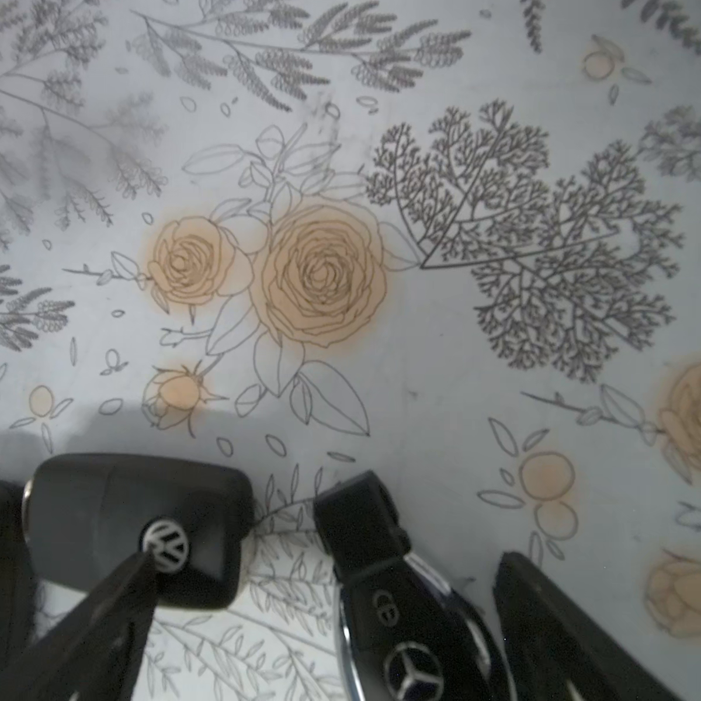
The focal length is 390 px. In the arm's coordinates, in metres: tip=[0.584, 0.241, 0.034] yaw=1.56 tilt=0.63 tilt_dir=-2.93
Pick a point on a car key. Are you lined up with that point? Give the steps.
Car key: pixel (402, 613)
Where the gripper would land if lowered vertically: (329, 571)
Offset right in the picture ~ 0.017 m
Offset up in the picture ~ -0.006 m
Picture right, in the arm's axes = (cos(yaw), sin(yaw)) = (cos(1.56), sin(1.56)) = (0.011, 1.000)
Picture up, in the arm's axes = (-sin(yaw), cos(yaw)) = (-1.000, 0.011)
Move = offset right * picture right + offset up * picture up = 0.017 * (0.011, 1.000) + (-0.006) * (-1.000, 0.011) = (0.006, 0.017) m
Target = tip + move = (0.584, 0.241) + (0.006, 0.017) = (0.590, 0.258) m
Distance to move = sqrt(0.006**2 + 0.017**2) = 0.018 m
Lined up (within 0.02 m)? 0.018 < 0.02, so yes
